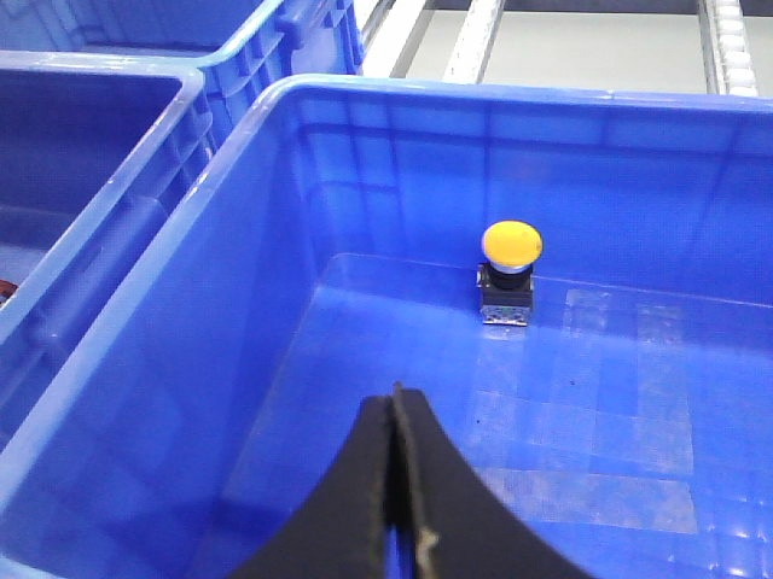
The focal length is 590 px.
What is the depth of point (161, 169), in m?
0.35
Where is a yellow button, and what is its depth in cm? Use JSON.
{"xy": [511, 244], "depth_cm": 37.1}
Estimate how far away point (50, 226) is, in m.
0.53
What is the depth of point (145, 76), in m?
0.40
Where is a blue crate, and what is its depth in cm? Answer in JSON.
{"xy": [304, 284], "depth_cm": 44.1}
